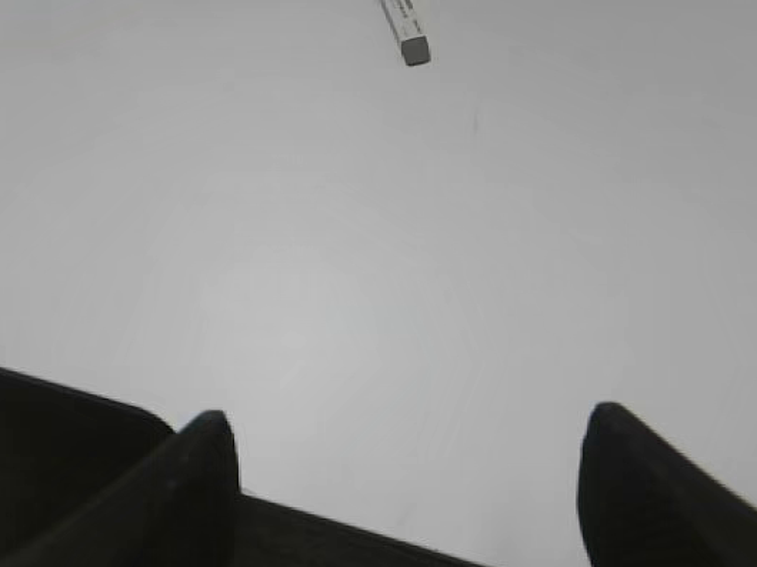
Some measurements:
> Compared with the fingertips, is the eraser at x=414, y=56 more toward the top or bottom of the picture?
Top.
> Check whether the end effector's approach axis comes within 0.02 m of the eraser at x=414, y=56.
no
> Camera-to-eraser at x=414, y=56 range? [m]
Roughly 0.421 m.
